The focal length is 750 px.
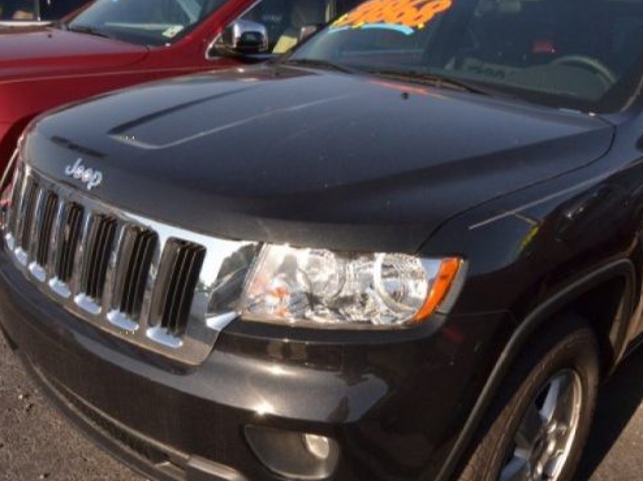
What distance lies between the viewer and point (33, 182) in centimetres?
244

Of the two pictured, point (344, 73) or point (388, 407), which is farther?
point (344, 73)

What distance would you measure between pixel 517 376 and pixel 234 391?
0.75 metres

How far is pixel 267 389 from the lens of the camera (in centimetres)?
166

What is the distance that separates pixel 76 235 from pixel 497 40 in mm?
1833

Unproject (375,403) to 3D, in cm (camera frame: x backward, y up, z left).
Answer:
(-163, -36, -12)

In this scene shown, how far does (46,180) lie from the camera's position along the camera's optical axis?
2321mm

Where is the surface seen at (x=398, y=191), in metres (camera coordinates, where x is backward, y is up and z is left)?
(-1.82, 0.12, -0.19)

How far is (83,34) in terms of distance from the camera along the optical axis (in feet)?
16.4

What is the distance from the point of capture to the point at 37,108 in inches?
153

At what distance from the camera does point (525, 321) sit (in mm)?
1851

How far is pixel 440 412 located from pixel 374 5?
97.6 inches

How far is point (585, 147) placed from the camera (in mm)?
2217

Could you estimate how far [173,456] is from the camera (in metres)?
1.86

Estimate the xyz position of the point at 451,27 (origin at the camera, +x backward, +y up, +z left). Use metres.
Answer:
(-3.19, 0.90, -0.55)

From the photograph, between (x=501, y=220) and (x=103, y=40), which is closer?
(x=501, y=220)

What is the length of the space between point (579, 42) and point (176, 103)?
154 cm

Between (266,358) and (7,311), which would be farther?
(7,311)

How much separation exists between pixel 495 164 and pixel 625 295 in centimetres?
74

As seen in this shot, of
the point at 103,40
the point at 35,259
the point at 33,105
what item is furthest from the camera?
the point at 103,40

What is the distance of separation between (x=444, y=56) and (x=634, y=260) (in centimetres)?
122

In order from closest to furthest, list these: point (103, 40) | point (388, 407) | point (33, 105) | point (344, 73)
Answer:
point (388, 407) → point (344, 73) → point (33, 105) → point (103, 40)

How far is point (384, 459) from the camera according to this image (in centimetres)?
168
